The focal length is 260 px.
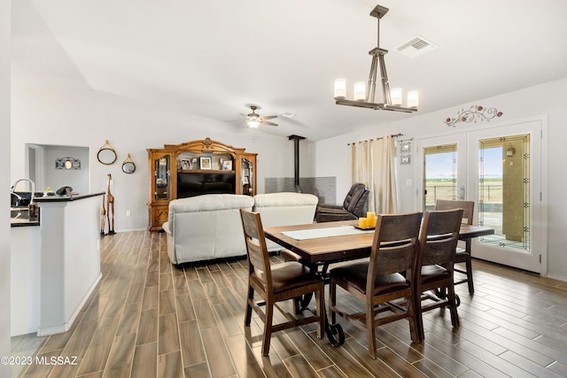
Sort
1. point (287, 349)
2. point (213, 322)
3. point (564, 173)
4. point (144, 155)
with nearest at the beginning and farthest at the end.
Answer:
1. point (287, 349)
2. point (213, 322)
3. point (564, 173)
4. point (144, 155)

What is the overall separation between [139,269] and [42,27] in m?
3.31

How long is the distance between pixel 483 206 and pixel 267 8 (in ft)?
12.3

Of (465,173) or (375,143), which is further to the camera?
(375,143)

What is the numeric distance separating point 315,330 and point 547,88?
374 cm

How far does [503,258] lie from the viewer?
3502 millimetres

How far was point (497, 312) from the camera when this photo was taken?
2.29 meters

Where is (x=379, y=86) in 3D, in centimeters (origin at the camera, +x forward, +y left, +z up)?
(357, -130, 139)

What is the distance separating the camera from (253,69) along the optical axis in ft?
12.0

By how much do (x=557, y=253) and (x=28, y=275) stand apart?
517cm

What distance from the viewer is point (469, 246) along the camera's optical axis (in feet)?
8.95

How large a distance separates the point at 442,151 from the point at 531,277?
200cm

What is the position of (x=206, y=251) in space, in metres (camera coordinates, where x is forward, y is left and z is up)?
(3.54, 1.03, -0.85)

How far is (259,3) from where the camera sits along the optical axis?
2.38 m

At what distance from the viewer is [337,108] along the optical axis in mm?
4742

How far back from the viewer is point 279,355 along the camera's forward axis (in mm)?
1739

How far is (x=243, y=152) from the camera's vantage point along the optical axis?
670 cm

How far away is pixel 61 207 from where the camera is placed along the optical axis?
2002 millimetres

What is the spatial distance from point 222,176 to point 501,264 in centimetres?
556

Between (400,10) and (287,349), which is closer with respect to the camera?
(287,349)

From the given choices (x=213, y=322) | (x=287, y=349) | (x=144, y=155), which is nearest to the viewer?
(x=287, y=349)

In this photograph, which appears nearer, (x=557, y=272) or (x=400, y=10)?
(x=400, y=10)

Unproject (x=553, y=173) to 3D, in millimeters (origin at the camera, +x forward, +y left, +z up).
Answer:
(3033, -3106, 173)
